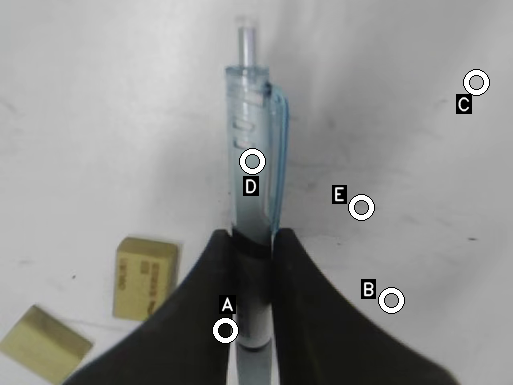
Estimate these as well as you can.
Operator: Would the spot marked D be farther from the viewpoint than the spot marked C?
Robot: No.
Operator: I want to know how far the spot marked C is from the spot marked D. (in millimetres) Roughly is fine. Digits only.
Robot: 101
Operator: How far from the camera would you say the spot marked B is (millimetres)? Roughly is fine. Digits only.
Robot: 187
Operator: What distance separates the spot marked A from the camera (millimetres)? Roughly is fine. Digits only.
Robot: 90
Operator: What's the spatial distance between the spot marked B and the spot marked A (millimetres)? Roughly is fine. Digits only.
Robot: 123
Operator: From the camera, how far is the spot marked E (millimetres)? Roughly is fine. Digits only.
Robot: 169
